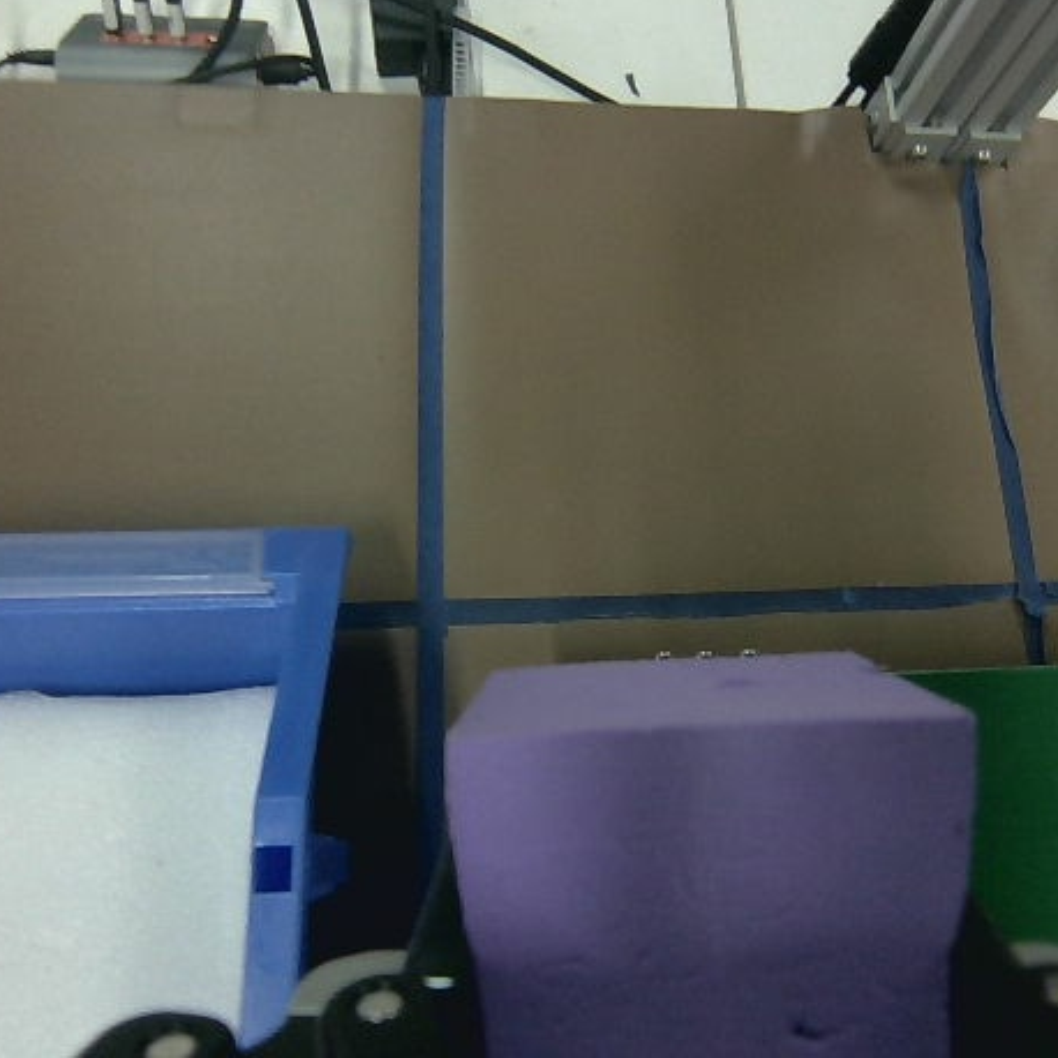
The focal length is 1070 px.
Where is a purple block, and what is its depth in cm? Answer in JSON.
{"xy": [712, 851], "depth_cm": 12.2}
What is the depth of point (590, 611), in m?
0.41
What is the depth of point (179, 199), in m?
0.44
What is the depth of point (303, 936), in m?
0.24
